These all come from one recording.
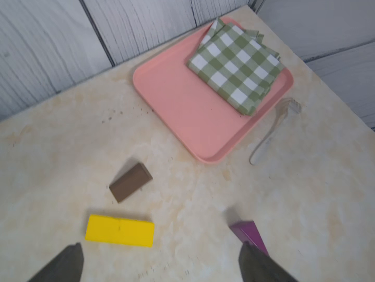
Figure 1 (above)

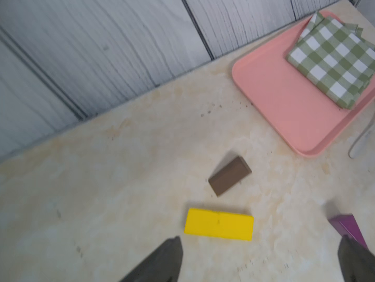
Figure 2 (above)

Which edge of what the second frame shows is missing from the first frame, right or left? left
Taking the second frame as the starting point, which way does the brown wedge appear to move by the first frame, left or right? left
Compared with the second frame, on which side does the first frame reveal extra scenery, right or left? right
